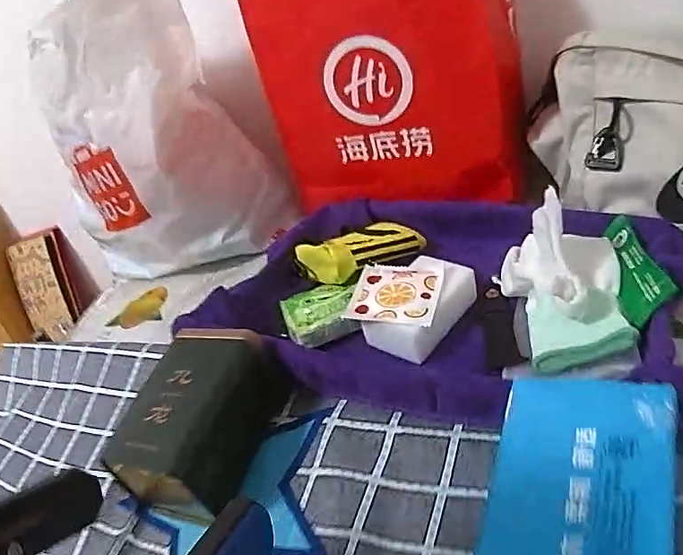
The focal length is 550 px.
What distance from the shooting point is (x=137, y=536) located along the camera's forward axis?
338 mm

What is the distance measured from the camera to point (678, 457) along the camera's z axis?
257mm

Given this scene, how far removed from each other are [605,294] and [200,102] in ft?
1.413

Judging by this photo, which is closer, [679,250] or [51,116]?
[679,250]

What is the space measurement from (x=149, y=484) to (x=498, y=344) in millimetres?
254

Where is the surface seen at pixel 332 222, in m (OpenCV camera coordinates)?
(-0.010, -0.054, 0.550)

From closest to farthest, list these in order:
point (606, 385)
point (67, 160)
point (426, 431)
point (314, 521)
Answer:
point (606, 385)
point (314, 521)
point (426, 431)
point (67, 160)

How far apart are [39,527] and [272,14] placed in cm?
46.5

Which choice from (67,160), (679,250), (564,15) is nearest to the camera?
(679,250)

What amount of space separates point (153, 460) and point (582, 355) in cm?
27.4

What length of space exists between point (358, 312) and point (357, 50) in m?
0.236

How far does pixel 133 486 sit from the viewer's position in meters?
0.338

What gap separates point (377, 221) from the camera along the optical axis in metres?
0.538

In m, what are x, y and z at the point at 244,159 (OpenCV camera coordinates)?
(-0.106, -0.124, 0.571)

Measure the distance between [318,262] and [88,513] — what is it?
0.317 meters

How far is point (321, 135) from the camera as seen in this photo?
0.534m

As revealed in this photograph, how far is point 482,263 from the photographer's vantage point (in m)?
0.457

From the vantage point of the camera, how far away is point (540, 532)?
20.0 centimetres

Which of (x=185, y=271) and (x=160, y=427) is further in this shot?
(x=185, y=271)

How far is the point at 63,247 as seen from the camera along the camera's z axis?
0.919m

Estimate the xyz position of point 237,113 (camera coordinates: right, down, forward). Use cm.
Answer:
(-13.9, -20.7, 67.6)

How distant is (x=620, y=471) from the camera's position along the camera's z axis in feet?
0.684

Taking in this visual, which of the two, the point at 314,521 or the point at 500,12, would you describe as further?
the point at 500,12
